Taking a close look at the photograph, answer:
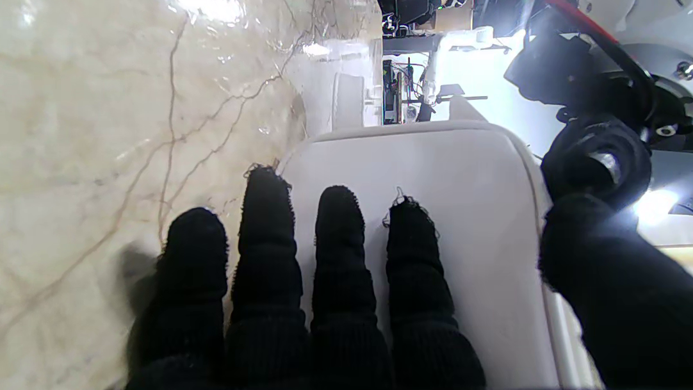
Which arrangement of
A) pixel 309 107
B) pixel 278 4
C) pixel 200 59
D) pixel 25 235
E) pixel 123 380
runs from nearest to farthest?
pixel 25 235, pixel 123 380, pixel 200 59, pixel 278 4, pixel 309 107

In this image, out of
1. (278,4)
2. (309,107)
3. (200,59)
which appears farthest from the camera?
(309,107)

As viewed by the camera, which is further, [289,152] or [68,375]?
[289,152]

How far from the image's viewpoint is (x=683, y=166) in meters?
2.630

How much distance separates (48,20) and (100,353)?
0.082 metres

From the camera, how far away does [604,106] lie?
23.2cm

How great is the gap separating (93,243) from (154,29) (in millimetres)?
69

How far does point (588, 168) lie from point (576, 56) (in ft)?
0.314

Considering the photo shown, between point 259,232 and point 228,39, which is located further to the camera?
point 228,39

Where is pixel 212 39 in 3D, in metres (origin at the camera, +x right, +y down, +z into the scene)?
(-0.055, -0.064, 0.142)

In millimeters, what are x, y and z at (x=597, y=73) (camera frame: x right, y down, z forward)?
(160, -77, 232)

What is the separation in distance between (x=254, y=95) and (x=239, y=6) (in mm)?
41

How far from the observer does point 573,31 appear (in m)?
0.238

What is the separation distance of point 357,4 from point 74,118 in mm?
468

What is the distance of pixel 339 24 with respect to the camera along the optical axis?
37.0 centimetres

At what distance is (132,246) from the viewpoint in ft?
0.320

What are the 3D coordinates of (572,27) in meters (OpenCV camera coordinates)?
(0.147, -0.109, 0.238)

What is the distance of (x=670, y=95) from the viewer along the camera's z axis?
21.5cm

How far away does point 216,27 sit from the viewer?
14.4 centimetres

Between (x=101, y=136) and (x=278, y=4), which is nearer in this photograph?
(x=101, y=136)

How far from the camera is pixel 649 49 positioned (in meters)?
0.221

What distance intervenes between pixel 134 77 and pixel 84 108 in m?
0.021

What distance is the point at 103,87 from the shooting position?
90 millimetres
